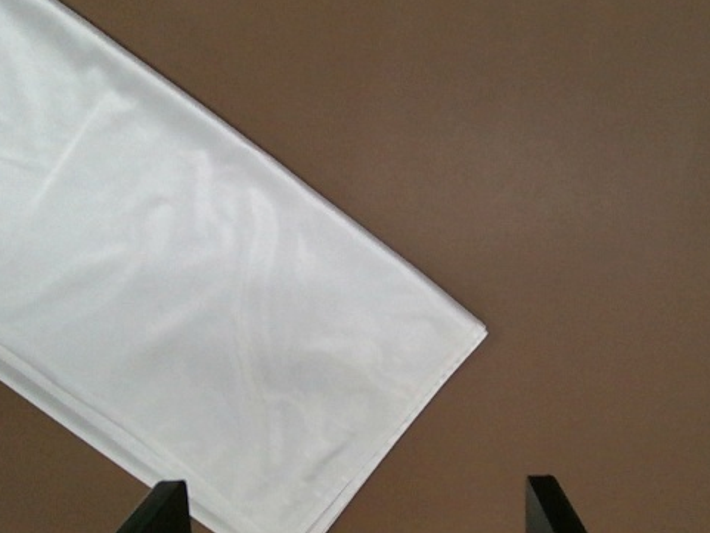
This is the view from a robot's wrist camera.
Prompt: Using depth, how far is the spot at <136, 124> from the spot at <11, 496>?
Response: 42.1 centimetres

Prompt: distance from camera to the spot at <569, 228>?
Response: 56.2 centimetres

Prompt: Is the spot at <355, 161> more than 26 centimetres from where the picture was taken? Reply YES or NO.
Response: YES

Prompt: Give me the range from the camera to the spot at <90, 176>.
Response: 60.3 centimetres

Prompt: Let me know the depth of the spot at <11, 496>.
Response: 63.4 centimetres

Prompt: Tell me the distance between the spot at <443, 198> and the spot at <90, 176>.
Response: 36.0 centimetres

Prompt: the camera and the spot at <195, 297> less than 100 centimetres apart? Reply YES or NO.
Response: YES

